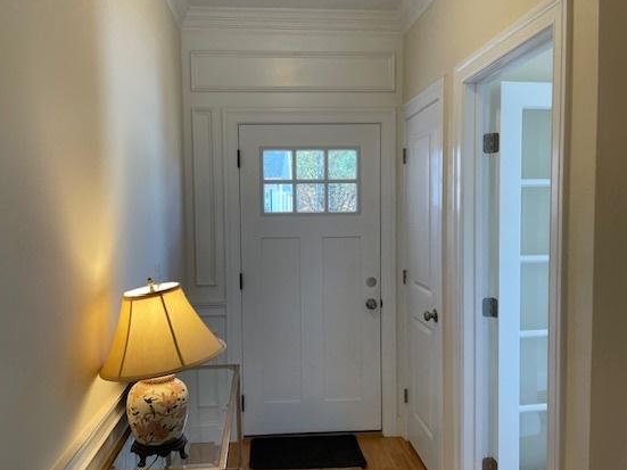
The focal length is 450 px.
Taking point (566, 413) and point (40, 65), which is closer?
point (40, 65)

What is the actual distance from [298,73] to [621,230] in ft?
6.75

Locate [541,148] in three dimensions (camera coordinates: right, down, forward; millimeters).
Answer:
(991, -375, 2001)

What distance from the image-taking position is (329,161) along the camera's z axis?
276 cm

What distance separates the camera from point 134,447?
119 centimetres

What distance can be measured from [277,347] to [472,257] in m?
1.37

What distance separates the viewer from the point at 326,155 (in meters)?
2.75

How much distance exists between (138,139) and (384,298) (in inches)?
67.5

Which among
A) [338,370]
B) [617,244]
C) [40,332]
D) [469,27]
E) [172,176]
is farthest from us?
[338,370]

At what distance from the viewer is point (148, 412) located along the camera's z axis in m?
1.14

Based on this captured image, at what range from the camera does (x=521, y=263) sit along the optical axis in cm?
195

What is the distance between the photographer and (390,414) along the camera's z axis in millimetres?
2795

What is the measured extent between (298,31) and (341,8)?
0.90 feet

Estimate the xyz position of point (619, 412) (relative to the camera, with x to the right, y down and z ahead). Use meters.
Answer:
(0.72, 0.42, 1.06)

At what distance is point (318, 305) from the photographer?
109 inches

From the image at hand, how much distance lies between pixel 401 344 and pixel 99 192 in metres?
2.05

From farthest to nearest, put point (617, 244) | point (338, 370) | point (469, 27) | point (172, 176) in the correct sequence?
1. point (338, 370)
2. point (172, 176)
3. point (469, 27)
4. point (617, 244)

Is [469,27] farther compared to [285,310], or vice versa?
[285,310]

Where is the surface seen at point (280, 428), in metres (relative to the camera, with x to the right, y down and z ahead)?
(-0.21, 1.21, 2.77)

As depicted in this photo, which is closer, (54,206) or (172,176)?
(54,206)

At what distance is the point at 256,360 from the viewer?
2741 mm

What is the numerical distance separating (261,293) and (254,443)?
0.91m

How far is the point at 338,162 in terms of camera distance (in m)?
2.77
